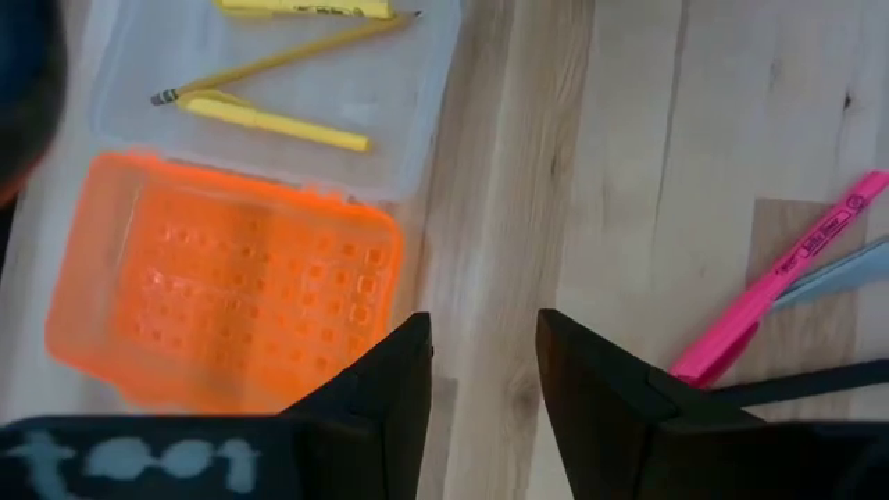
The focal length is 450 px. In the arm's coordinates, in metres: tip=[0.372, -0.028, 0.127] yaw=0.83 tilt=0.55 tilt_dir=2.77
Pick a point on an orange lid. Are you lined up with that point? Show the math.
Orange lid: at (228, 300)
Where the gripper would land: (523, 330)
Offset right in the image ≈ -0.182 m
Offset up in the image ≈ 0.018 m
Image right, in the arm's axes = (cos(yaw), sin(yaw)) = (cos(0.83), sin(0.83)) = (0.675, 0.738)
Image up, in the arm's axes = (-sin(yaw), cos(yaw)) = (-0.738, 0.675)
Move = offset right × image right + offset up × image up = -0.182 × (0.675, 0.738) + 0.018 × (-0.738, 0.675) = (-0.136, -0.122) m
Goal = tip + move = (0.372, -0.028) + (-0.136, -0.122) = (0.236, -0.150) m
Length of the move = √((-0.136)² + (-0.122)²) = 0.183 m
Lined up (within 0.02 m)? 0.183 ≥ 0.02, so no
